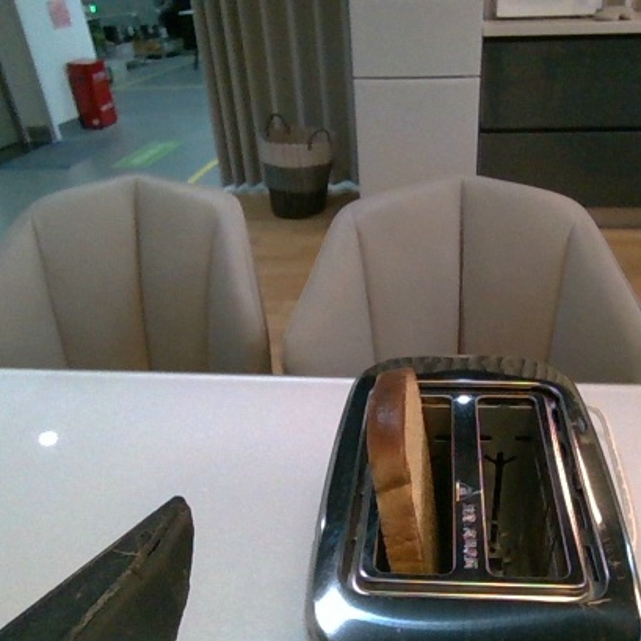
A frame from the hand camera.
the toaster @ (475, 626) lateral side relative to the gripper ... right
end effector advance needed to reach the bread @ (403, 469) (mm) ... 161
camera-to-toaster @ (475, 626) distance (mm) ... 259
the toaster @ (475, 626) vertical displacement from fingertip boresight, wrist camera (mm; count down as positive) ... 148
sideways move to the bread @ (403, 469) (mm; positive means left) ... 5
